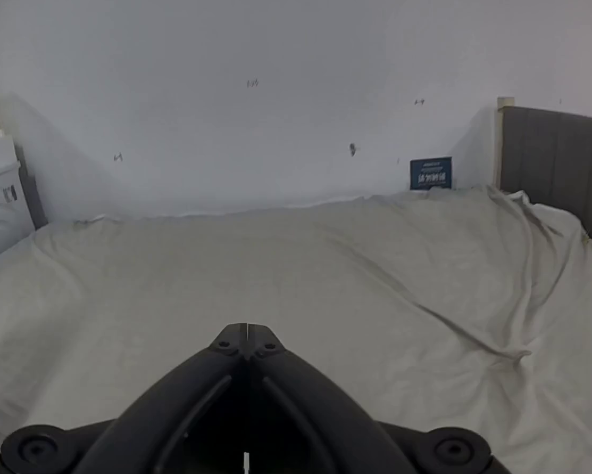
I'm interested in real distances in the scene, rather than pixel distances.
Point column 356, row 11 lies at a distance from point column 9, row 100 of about 177.5 cm.
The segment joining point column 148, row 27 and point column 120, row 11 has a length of 16.9 cm.
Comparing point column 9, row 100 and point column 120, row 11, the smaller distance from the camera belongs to point column 120, row 11.
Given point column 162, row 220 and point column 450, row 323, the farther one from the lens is point column 162, row 220.
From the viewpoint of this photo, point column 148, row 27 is 87.7 cm away.
